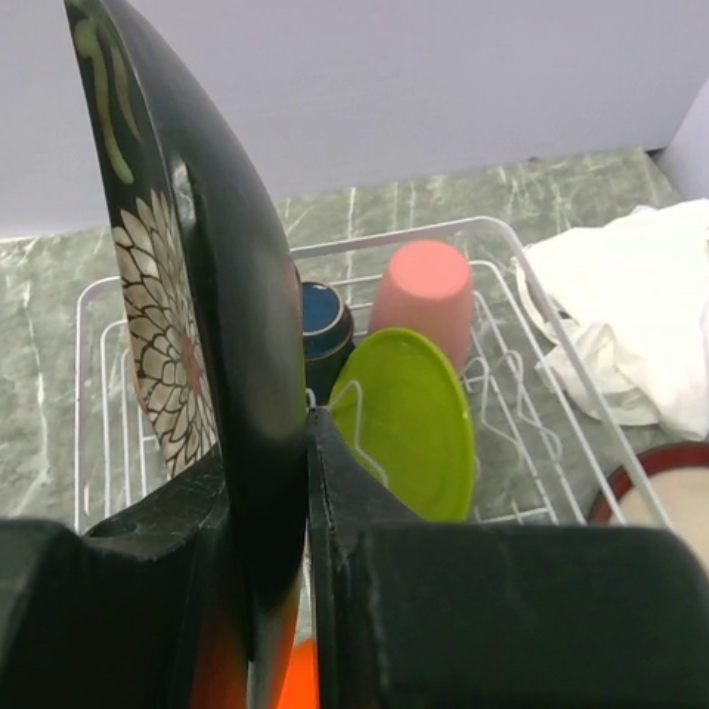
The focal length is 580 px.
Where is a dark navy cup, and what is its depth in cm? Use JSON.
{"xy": [328, 318], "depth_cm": 39.1}
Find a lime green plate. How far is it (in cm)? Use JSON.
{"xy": [414, 421], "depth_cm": 35.1}
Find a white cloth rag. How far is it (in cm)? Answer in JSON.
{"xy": [650, 288], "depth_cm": 48.7}
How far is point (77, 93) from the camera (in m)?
0.48
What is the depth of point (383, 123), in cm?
55.9
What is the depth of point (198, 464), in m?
0.10
